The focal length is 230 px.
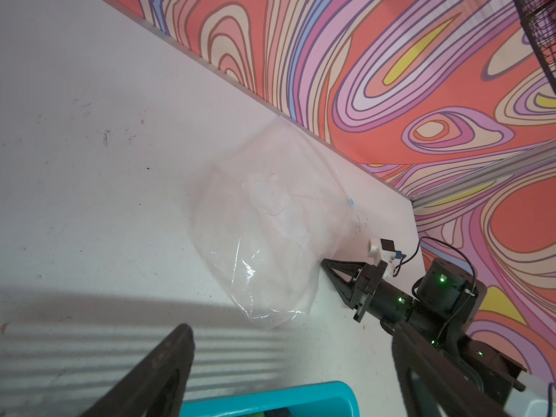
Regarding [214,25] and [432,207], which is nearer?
[214,25]

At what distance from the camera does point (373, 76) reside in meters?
0.470

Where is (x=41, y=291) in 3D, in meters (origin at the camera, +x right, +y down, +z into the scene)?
(-0.219, 0.071, 0.232)

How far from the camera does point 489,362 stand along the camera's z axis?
271 mm

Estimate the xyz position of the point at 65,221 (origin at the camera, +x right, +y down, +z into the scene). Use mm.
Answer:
(-219, 13, 257)

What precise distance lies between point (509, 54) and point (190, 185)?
618mm

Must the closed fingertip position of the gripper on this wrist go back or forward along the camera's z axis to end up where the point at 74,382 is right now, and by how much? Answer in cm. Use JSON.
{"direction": "forward", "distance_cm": 13.1}

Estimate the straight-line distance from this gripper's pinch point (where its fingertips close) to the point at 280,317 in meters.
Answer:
0.286

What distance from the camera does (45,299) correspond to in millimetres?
232

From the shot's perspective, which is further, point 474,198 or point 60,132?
point 474,198

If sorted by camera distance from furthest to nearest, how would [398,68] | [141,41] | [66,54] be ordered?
[398,68], [141,41], [66,54]

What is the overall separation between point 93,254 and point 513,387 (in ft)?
1.572

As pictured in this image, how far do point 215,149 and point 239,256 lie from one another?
6.66 inches

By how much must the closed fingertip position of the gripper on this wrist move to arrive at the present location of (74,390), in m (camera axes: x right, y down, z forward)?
(-0.187, 0.103, 0.129)

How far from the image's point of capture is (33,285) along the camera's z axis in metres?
0.230

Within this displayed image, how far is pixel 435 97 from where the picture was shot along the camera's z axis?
49.6 cm

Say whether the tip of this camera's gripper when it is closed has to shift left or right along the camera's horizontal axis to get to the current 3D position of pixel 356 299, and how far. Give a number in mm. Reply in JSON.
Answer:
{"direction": "right", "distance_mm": 119}

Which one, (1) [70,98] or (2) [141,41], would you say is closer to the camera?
(1) [70,98]

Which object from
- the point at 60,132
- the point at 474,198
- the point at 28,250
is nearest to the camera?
the point at 28,250

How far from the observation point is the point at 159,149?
0.339m

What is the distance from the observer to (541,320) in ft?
1.618

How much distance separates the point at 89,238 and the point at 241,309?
194 mm

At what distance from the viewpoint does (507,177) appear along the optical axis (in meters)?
0.622

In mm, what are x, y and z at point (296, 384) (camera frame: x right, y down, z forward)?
(28, 238, 341)

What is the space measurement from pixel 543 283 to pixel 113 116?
2.959ft

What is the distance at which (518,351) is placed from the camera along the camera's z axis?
511 millimetres

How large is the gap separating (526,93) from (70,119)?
31.95 inches
